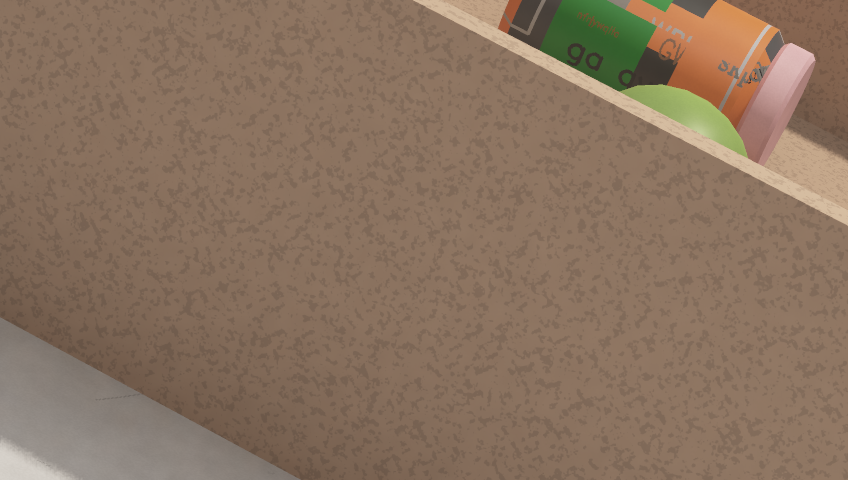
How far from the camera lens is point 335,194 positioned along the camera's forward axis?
4.175 feet

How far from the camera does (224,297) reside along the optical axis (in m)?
1.29

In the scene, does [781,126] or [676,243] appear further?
[781,126]

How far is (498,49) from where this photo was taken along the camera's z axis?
4.074 ft

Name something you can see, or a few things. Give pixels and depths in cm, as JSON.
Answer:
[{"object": "jar", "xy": [676, 55], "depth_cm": 168.5}]

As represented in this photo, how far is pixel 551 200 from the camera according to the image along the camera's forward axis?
1251mm

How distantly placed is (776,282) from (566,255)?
0.07 meters

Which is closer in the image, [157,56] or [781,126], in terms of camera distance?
[157,56]

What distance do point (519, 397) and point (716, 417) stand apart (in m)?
0.07

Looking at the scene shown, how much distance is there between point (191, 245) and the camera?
1293 millimetres

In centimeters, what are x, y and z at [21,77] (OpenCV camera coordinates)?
(-13.4, -5.4, 129.4)

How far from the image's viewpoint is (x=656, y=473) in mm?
1267

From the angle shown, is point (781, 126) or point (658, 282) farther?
point (781, 126)

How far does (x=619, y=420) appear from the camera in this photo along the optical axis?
4.151ft

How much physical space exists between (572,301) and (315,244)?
89mm

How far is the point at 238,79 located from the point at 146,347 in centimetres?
10.2

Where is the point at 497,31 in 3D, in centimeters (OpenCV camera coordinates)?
(2.4, -6.7, 125.2)

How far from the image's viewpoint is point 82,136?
1293 mm
